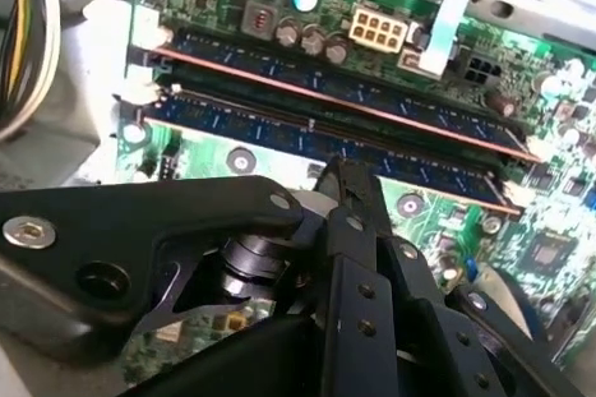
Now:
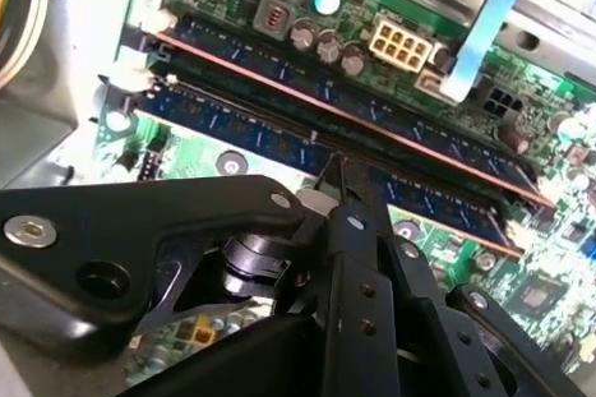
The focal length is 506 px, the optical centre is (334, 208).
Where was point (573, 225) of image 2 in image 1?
[572, 180]
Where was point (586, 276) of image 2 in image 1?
[593, 228]
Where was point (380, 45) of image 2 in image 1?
[360, 32]
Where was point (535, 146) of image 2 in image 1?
[523, 108]
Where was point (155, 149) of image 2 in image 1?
[170, 155]
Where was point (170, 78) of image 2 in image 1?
[174, 88]
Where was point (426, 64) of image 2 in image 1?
[405, 44]
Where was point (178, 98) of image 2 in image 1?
[182, 105]
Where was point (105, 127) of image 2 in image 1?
[123, 140]
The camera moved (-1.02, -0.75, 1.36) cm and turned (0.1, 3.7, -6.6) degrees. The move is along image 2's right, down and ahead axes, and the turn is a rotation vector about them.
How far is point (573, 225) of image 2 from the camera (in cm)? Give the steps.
Same point in image 1: (572, 180)
Lens distortion: small
Corrected for the turn = (572, 180) rotated by (-0.1, -3.7, 6.6) degrees = (535, 207)
Shift in x = 535 - 573 = -38 px
Pixels from centre = 535 - 334 = 201 px
Depth = (focal length × move right - pixels from centre × move ahead) / shift = (506 × (-1.02) - 201 × 1.36) / (-38) = (-516.12 - 273.36) / (-38) = -789.48 / (-38) = 20.8 cm
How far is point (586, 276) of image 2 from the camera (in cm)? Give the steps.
Same point in image 1: (593, 228)
Lens distortion: small
Corrected for the turn = (593, 228) rotated by (-0.1, -3.7, 6.6) degrees = (549, 255)
Shift in x = 549 - 586 = -37 px
Pixels from centre = 549 - 334 = 215 px
Depth = (focal length × move right - pixels from centre × move ahead) / shift = (506 × (-1.02) - 215 × 1.36) / (-37) = (-516.12 - 292.4) / (-37) = -808.52 / (-37) = 21.9 cm
